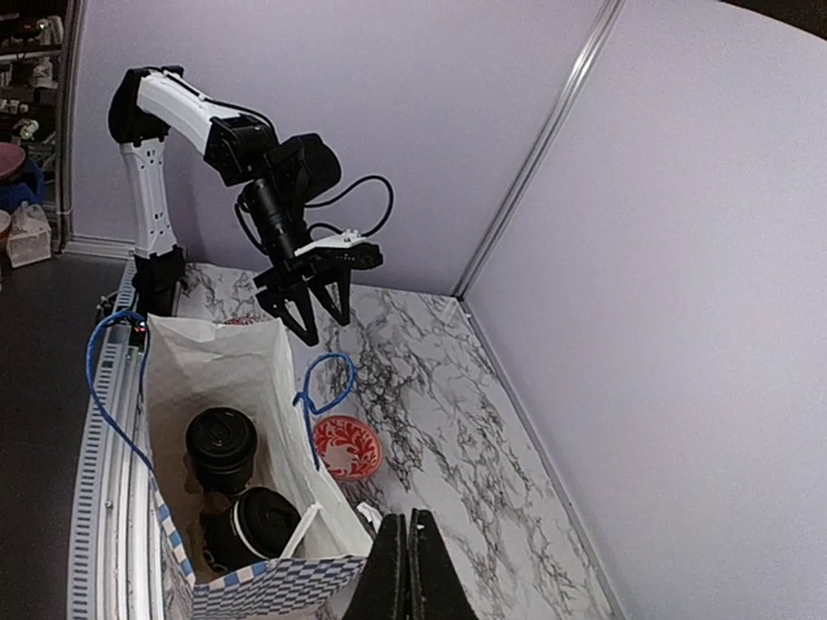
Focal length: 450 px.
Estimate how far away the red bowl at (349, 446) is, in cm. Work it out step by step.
True size ≈ 10.9 cm
Opposite edges: (333, 416), (364, 478)
Apparent size = √((364 - 333)² + (478 - 416)²) = 69 px
Depth = focal length × true size / apparent size = 450 × 10.9 / 69 = 71.1 cm
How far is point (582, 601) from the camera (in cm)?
61.0
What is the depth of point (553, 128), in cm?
97.8
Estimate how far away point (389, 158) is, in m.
0.954
